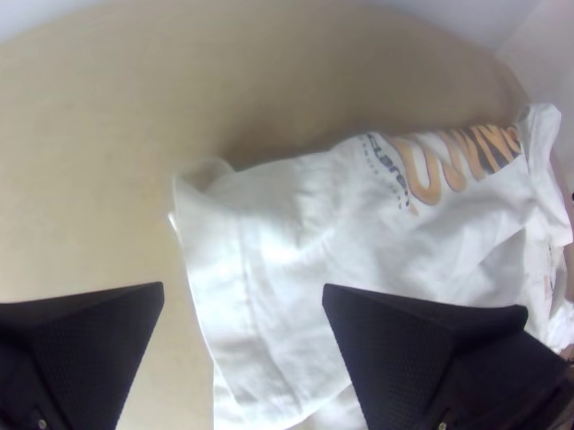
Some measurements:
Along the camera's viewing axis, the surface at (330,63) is 25.1 cm out.
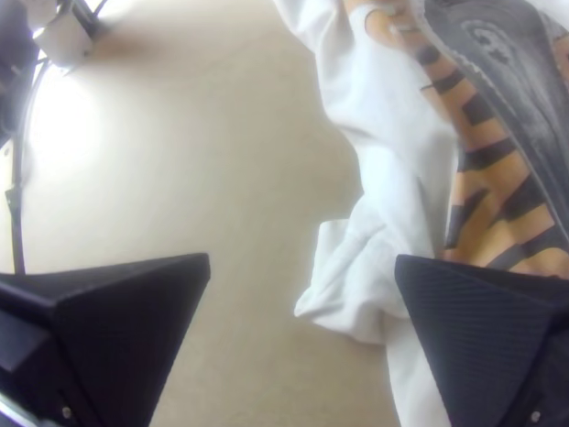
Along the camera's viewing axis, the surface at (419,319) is 9.4 cm out.
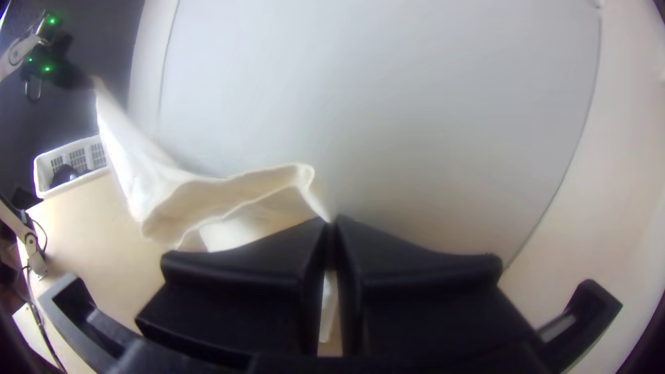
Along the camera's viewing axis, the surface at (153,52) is 95.8 cm out.
